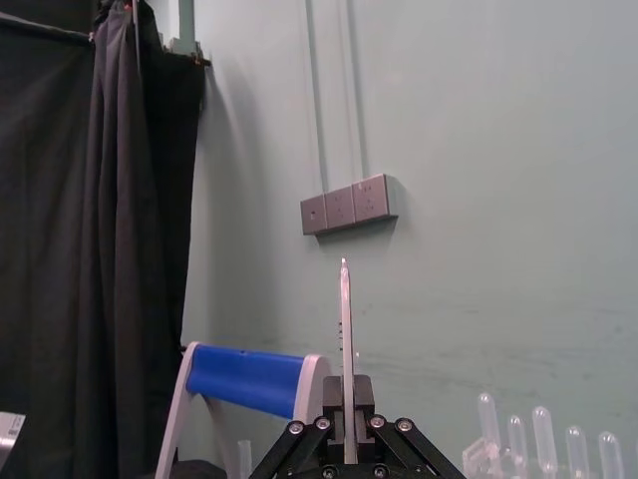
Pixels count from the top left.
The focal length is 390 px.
[request] Is the spot at (12, 319) or is the spot at (444, 196) the farther one from the camera?
[reply] The spot at (12, 319)
[request] Compute the depth of the spot at (90, 426) in camera coordinates. Give it in mm.
[reply] Approximately 935 mm
[request] depth of the spot at (300, 23)
Give it in mm.
[reply] Approximately 1049 mm
